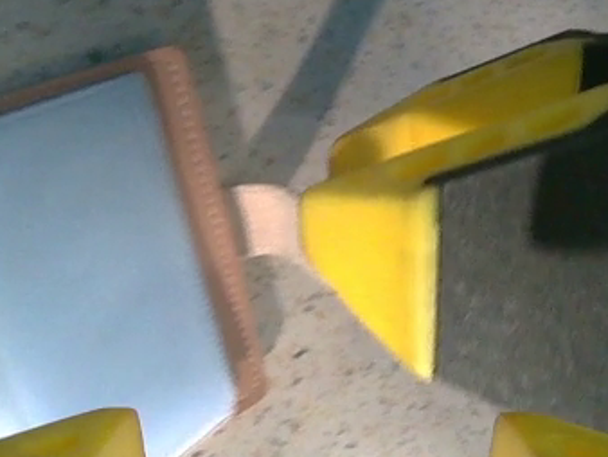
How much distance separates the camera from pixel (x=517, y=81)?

Roughly 152 millimetres from the viewpoint.

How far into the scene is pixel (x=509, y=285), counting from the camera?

It's roughly 111 millimetres from the lens.

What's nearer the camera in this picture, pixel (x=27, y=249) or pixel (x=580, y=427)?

It looks like pixel (x=580, y=427) is nearer.

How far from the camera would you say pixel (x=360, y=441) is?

Depth: 249 millimetres.

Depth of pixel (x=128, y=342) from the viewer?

166 millimetres or so.

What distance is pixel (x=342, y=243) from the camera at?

Close to 129 millimetres.

